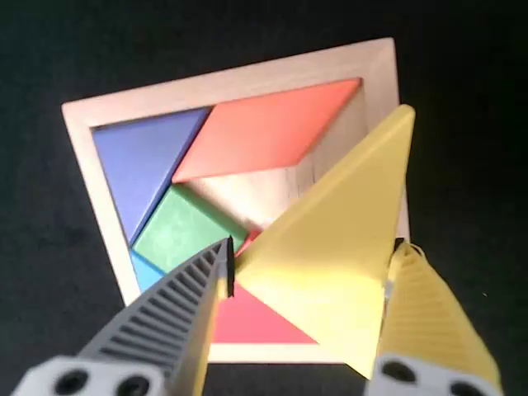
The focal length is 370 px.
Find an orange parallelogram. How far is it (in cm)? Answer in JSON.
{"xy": [268, 127], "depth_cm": 13.3}
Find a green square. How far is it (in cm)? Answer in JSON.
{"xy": [177, 239], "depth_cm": 15.4}
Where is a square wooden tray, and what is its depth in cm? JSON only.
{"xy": [223, 82], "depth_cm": 13.2}
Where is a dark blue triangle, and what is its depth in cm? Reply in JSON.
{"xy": [141, 157], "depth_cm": 14.7}
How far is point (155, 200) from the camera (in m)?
0.152
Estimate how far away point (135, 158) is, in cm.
14.8
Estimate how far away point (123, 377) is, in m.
0.069
